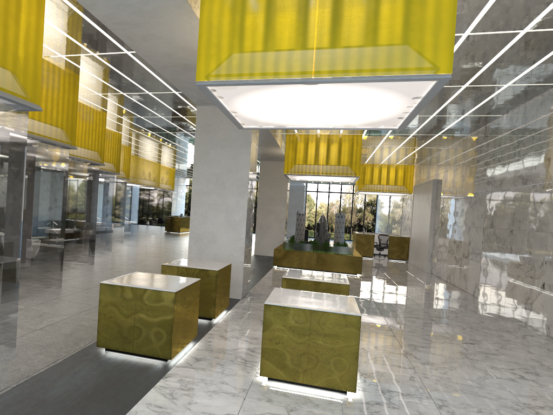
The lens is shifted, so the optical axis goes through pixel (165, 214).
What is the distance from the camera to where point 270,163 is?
85.4 ft

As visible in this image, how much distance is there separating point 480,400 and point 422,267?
19.1m

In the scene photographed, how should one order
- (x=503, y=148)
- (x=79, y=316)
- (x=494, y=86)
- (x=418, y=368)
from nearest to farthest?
(x=418, y=368) → (x=79, y=316) → (x=494, y=86) → (x=503, y=148)

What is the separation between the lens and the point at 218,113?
13.0 meters

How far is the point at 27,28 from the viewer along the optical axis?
7075mm

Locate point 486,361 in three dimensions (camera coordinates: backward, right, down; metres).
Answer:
(-8.33, 5.82, 2.66)

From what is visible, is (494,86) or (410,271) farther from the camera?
(410,271)

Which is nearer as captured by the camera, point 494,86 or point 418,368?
point 418,368

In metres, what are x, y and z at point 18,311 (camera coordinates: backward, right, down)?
(-9.83, -3.12, 2.07)

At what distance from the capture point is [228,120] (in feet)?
42.3

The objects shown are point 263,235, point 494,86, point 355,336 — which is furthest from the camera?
point 263,235

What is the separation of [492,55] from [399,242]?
68.6ft

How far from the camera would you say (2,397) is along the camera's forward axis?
5.58 metres

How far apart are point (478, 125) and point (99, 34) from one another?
1368 cm

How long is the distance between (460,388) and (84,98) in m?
13.0

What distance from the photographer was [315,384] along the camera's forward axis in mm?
6357

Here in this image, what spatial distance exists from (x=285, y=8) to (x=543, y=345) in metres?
9.30

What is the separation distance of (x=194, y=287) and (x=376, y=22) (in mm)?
4833

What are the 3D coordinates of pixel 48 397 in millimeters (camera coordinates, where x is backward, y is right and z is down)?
(-5681, -1434, 2253)

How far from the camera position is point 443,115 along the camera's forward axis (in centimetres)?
1473

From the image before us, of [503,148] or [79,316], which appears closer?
[79,316]

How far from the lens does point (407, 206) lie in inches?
1180

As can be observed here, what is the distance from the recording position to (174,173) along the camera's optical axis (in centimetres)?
4229
